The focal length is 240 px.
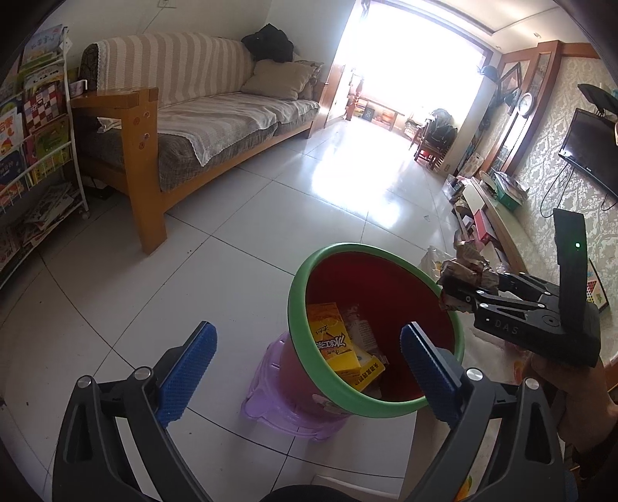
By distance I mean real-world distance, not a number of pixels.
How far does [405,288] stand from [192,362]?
1.142 feet

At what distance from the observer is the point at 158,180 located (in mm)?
644

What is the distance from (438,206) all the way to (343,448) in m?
2.021

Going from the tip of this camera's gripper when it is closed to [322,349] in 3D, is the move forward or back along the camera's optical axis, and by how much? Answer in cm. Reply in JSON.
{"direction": "forward", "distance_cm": 15.2}

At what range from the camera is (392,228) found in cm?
134.8

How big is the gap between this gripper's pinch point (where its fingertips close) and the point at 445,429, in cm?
25.6

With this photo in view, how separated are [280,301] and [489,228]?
4.483 ft

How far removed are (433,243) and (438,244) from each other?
0.151ft

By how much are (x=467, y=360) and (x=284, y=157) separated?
5.451 feet

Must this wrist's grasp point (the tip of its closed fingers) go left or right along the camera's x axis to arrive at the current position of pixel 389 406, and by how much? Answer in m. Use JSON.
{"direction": "right", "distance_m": 0.079}

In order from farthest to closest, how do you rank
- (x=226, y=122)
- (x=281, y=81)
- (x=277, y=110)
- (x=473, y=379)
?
(x=281, y=81) > (x=277, y=110) > (x=226, y=122) > (x=473, y=379)

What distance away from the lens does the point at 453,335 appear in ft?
0.901

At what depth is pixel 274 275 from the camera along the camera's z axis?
2.851 feet

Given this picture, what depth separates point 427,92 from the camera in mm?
2968

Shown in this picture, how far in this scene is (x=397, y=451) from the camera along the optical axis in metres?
0.517

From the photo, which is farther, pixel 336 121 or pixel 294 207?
pixel 336 121

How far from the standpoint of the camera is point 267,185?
128.8 cm

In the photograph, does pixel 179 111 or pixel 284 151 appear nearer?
pixel 179 111

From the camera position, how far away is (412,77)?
9.451 feet

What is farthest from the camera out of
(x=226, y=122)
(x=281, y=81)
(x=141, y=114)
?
(x=281, y=81)

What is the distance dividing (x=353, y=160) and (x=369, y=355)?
199.7 centimetres

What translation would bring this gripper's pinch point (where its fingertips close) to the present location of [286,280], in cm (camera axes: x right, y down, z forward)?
(-8.6, 4.0, 73.8)

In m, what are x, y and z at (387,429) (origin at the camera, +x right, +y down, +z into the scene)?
(0.242, 0.523, 0.569)

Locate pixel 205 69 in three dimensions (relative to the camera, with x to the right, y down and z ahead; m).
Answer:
(-0.654, -1.197, 1.019)

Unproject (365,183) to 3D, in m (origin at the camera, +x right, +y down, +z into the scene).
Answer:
(0.417, -0.574, 1.688)

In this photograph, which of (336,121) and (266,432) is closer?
(266,432)

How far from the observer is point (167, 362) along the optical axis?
0.076 m
